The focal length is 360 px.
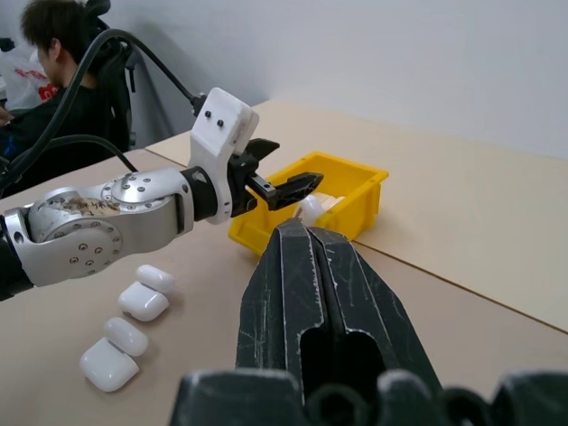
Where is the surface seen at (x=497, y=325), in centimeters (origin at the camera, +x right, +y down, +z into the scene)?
(19.6, 10.4, 32.8)

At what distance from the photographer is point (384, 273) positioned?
392mm

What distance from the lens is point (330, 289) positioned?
6.6cm

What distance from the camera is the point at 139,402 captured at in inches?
11.13

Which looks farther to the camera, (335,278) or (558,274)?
(558,274)

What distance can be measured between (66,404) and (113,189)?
0.18 metres

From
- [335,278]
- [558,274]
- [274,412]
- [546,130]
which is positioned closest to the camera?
[274,412]

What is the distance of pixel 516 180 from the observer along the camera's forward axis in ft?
1.74

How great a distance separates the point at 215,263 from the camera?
0.41 metres

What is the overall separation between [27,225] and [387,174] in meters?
0.37

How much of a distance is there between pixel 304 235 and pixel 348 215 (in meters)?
0.32

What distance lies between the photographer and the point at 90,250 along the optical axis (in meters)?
0.25

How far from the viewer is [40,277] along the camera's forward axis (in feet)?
0.80

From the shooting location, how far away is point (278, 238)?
80 millimetres

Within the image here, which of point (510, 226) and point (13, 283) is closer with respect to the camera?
point (13, 283)

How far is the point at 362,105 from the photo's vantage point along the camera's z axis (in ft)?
2.52

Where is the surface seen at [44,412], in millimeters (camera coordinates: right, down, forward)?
(-191, 160, 279)

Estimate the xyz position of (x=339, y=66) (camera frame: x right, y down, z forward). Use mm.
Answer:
(118, -317, 768)

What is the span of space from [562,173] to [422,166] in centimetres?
20.0

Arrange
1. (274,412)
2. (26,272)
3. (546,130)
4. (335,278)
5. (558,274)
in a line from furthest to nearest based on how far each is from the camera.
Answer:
(546,130) → (558,274) → (26,272) → (335,278) → (274,412)

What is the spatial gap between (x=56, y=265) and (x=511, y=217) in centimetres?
50.7

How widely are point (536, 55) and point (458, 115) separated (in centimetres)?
14.2
